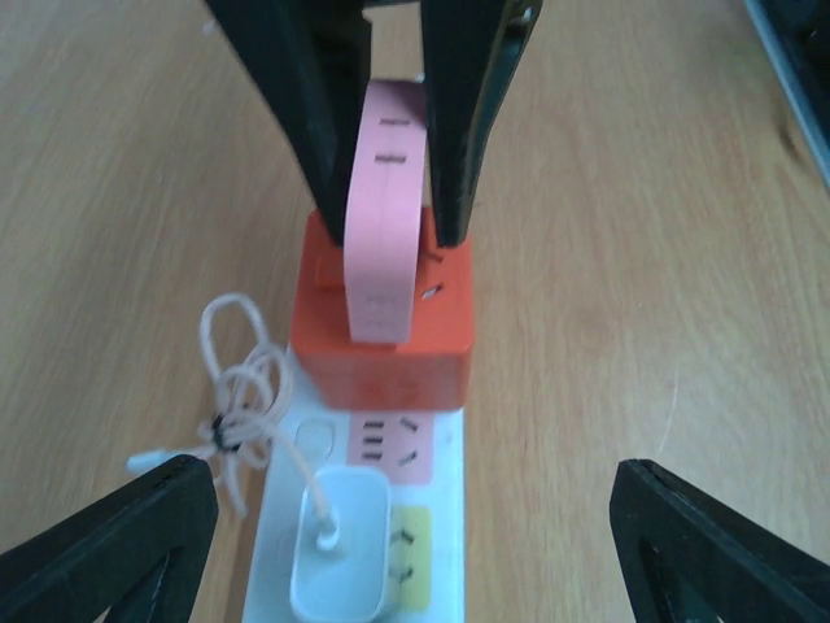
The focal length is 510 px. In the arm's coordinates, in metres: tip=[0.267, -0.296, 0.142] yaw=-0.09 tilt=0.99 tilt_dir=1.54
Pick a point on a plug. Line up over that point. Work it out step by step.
Plug: pixel (344, 554)
Spot straight below the gripper: (437, 544)
Gap right in the picture ≈ -0.025 m
Gap up in the picture ≈ -0.007 m
Picture right, in the arm's axes = (cos(yaw), sin(yaw)) = (cos(-0.09), sin(-0.09)) = (0.996, -0.090)
Picture up, in the arm's axes = (-sin(yaw), cos(yaw)) = (0.090, 0.996)
Move = gap right × picture right + gap up × picture up = -0.025 × (0.996, -0.090) + (-0.007) × (0.090, 0.996) = (-0.026, -0.005) m
New position = tip + move = (0.267, -0.296) + (-0.026, -0.005) = (0.241, -0.301) m
Length of the move = √((-0.026)² + (-0.005)²) = 0.026 m
Already lined up (within 0.02 m)? 0.026 ≥ 0.02, so no
